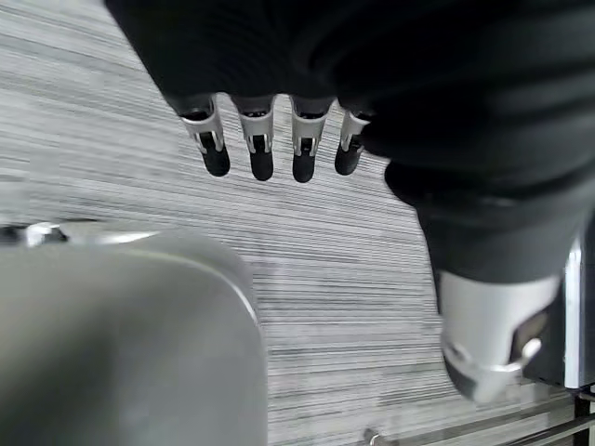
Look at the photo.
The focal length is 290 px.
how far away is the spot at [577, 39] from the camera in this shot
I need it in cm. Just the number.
4.0

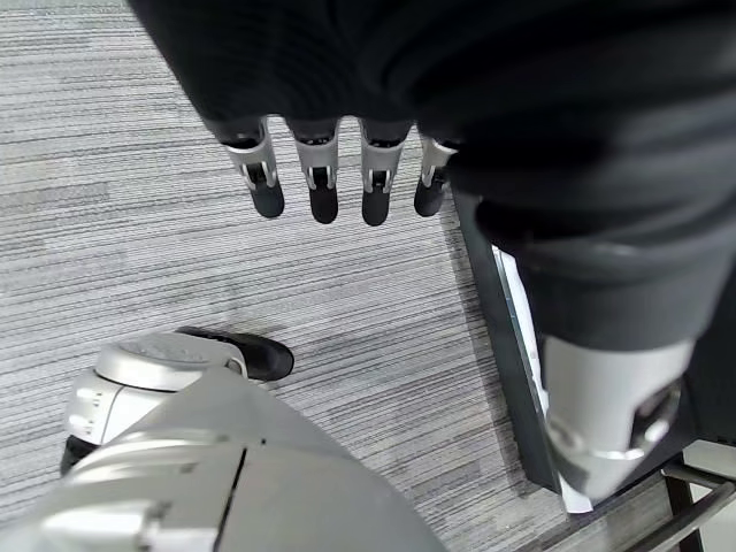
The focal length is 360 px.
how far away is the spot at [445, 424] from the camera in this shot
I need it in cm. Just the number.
67.3

